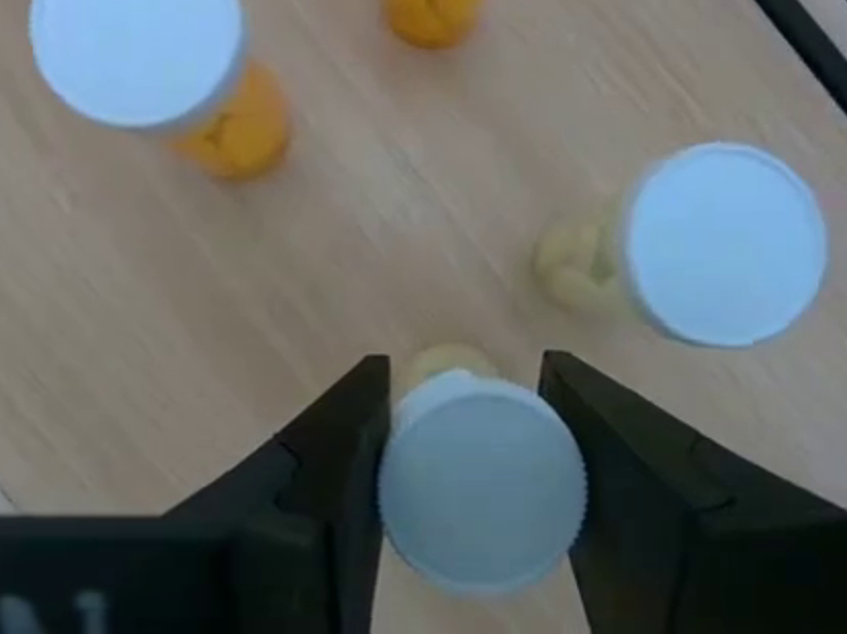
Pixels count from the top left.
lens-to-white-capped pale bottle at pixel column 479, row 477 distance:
80 millimetres.
